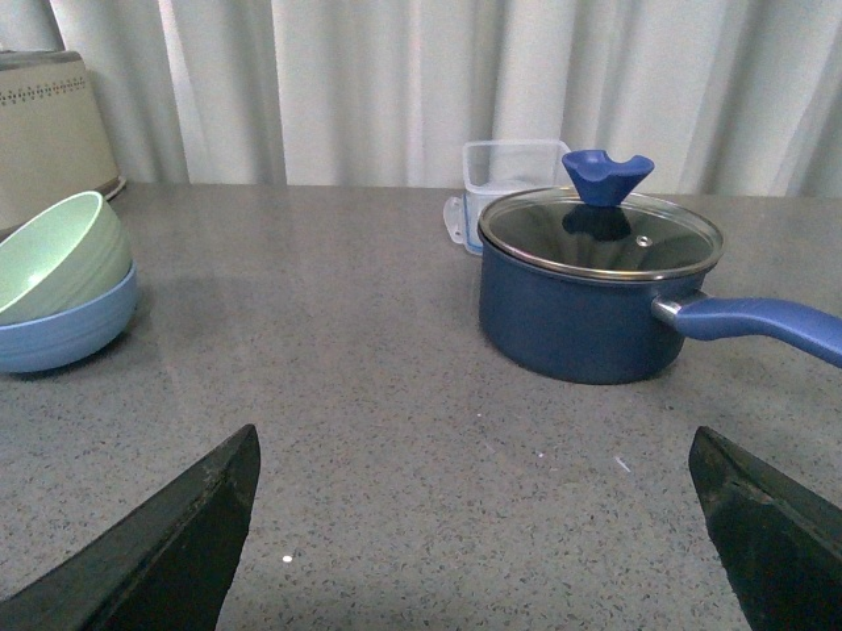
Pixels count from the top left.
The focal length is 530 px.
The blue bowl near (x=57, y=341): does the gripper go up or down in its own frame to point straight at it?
For pointing at the blue bowl near (x=57, y=341), the required vertical shift in the gripper frame is down.

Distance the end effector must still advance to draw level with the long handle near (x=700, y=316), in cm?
Something like 18.2 cm.

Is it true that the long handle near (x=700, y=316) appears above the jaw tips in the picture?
Yes.

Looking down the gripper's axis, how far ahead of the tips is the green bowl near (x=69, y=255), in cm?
Looks like 23.4 cm.

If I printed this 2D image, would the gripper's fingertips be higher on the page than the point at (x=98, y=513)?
Yes.

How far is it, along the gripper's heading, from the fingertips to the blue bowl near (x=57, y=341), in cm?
About 21.7 cm along the axis.

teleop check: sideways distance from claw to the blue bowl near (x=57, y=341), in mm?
Just about 252 mm to the left.

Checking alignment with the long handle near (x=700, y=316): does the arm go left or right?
Pretty sure it's right.

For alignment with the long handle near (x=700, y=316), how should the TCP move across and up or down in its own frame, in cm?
Go 14.9 cm to the right and 7.5 cm down.

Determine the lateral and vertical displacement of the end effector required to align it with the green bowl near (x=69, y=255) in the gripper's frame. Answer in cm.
To line the gripper up with the green bowl near (x=69, y=255) in its own frame, it should move 23.6 cm to the left and 6.1 cm down.

